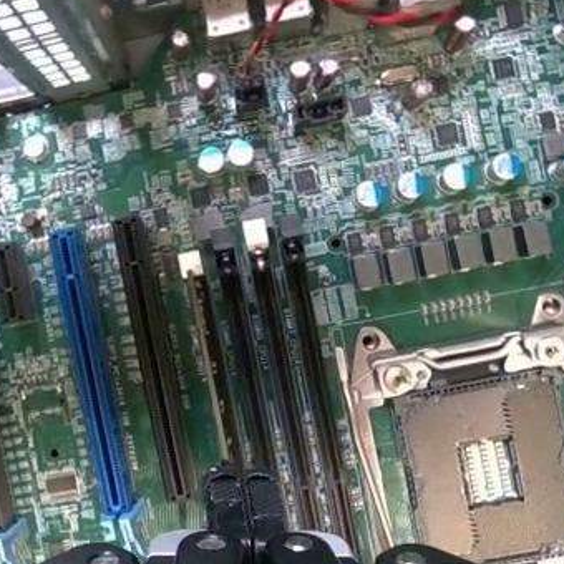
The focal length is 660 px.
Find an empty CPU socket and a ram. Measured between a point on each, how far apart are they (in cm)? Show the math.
Empty CPU socket: pixel (478, 457), depth: about 20.3 cm
Ram: pixel (213, 364), depth: about 20.7 cm
Offset in the image plane: about 8.8 cm
Depth offset = 20.7 - 20.3 = 0.4 cm
Total distance = sqrt(offset in the image plane^2 + depth offset^2) = sqrt(8.8^2 + 0.4^2) = 8.8 cm
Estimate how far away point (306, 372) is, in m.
0.20
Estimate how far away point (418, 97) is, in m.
0.19
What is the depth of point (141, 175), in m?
0.21
